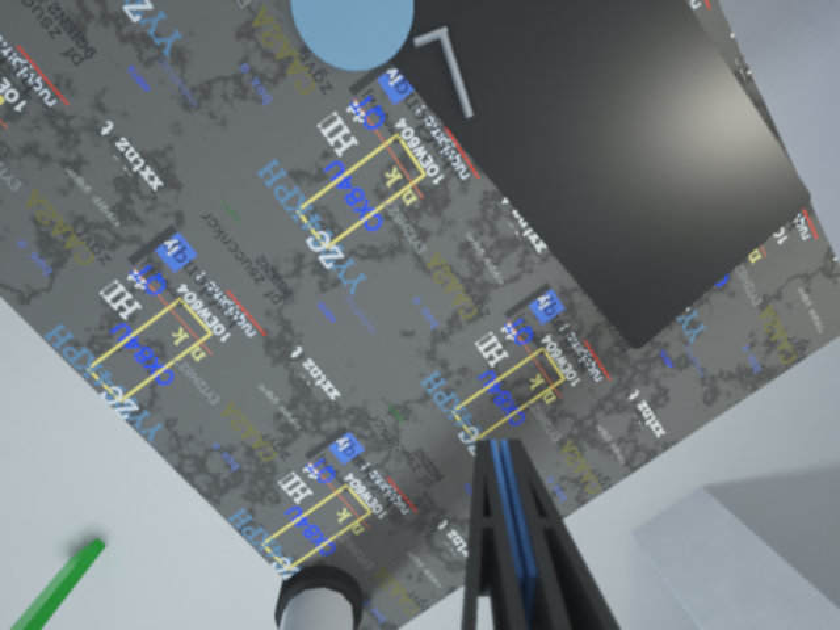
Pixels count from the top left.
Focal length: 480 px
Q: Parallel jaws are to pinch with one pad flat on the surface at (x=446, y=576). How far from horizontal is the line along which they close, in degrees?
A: 90
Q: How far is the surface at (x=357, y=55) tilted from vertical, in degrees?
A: 90
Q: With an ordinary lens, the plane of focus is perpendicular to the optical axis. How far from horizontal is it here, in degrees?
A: 15
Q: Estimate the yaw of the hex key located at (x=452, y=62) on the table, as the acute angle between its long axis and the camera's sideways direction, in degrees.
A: 69
